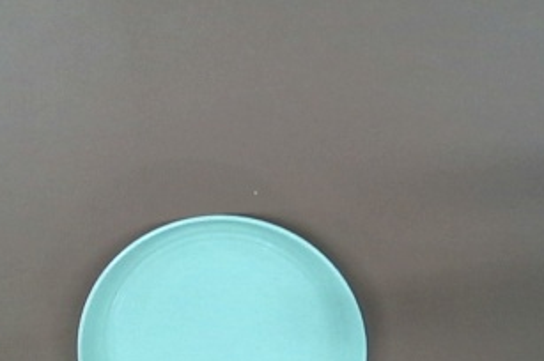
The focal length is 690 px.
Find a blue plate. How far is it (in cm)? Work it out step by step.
Location: (224, 351)
Edges: (78, 349), (365, 349)
Size in the image = 365 − 78 = 287 px
Real size ≈ 20.2 cm
Distance from the camera = focal length × real size ÷ size in the image = 690 × 20.2 ÷ 287 = 48.6 cm
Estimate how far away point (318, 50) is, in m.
0.443
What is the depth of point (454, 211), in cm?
46.7
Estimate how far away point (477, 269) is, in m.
0.476
